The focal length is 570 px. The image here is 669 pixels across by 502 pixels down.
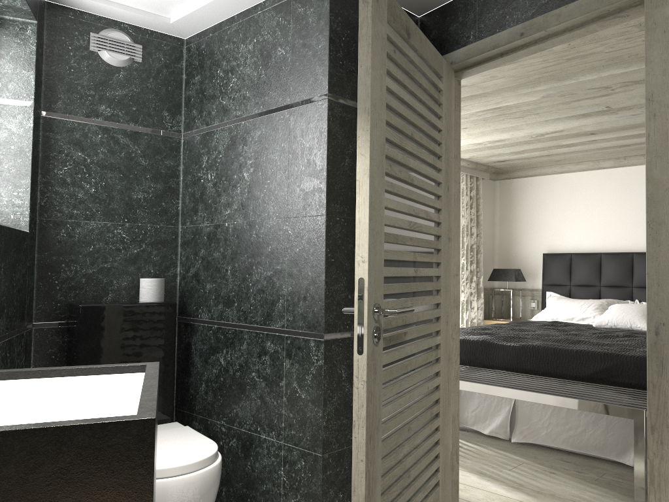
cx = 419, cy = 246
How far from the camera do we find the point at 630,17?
234 cm

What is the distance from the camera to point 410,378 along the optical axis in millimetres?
2392

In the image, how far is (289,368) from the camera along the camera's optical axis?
9.11 ft

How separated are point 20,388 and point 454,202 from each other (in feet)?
6.69

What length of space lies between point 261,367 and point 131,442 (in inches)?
68.8

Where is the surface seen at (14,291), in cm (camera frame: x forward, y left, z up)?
(260, 185, -20)

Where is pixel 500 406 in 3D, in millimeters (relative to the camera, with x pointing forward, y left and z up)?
(4720, -660, -1318)

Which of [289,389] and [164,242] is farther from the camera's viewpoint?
[164,242]

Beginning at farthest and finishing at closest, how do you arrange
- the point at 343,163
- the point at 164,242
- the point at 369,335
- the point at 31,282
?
the point at 164,242 > the point at 31,282 > the point at 343,163 > the point at 369,335

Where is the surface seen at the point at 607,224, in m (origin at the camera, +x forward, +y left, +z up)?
(7.21, -2.37, 0.28)

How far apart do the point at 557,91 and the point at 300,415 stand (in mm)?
3151

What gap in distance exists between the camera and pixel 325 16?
2710mm

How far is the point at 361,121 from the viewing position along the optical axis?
203 cm

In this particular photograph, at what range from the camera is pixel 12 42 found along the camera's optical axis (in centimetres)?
285

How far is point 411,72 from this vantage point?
2415 millimetres

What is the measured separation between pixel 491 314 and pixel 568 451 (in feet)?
12.6

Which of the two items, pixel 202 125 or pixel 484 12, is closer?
pixel 484 12

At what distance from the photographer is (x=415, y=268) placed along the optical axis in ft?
8.06

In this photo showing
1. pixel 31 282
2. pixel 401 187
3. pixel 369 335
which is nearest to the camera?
pixel 369 335

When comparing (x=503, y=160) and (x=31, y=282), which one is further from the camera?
(x=503, y=160)

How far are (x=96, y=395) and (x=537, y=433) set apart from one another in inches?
136

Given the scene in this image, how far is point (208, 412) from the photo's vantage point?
3224 mm

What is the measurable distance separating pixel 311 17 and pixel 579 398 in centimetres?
280
